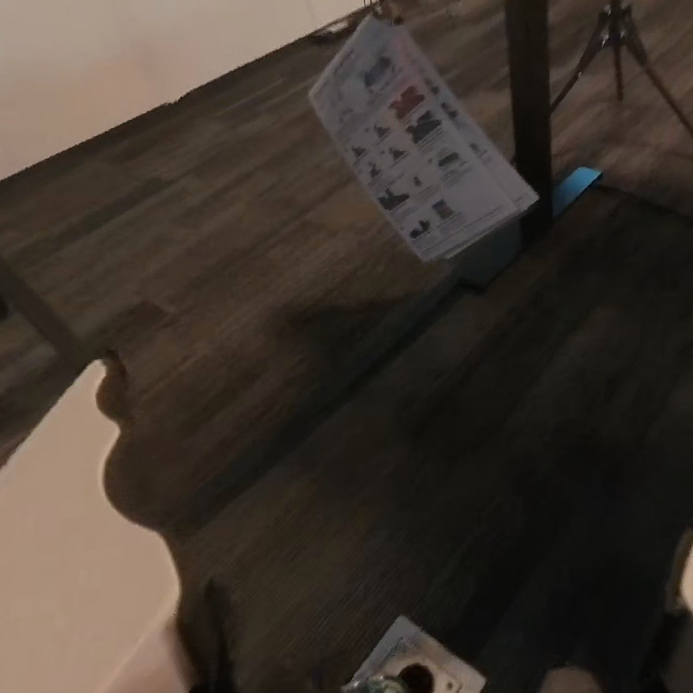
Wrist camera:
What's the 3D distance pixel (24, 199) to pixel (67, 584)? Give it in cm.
293 cm
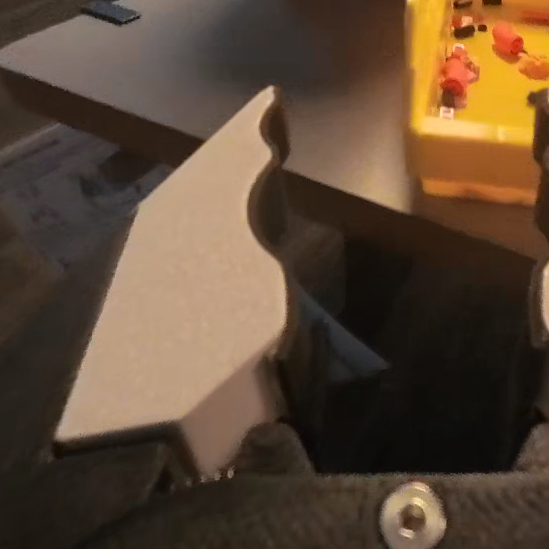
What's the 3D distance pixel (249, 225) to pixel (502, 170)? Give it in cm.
17 cm
